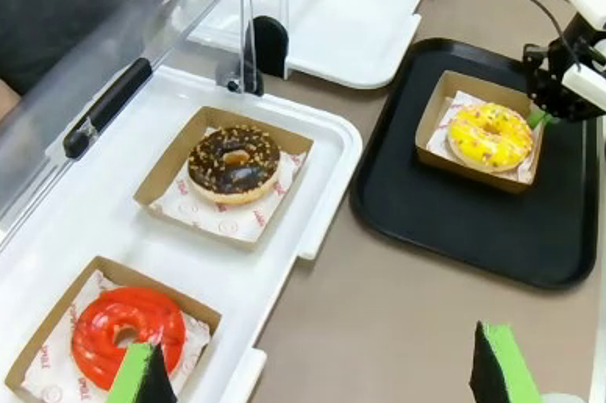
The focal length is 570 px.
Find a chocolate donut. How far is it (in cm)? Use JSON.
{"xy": [235, 161], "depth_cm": 55.8}
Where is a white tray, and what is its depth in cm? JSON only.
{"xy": [89, 216], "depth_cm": 53.7}
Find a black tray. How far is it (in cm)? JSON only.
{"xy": [533, 238], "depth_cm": 54.6}
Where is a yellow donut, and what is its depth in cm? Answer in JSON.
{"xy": [488, 133], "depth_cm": 58.8}
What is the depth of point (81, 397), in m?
0.417
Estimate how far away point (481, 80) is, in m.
0.708
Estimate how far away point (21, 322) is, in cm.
46.0
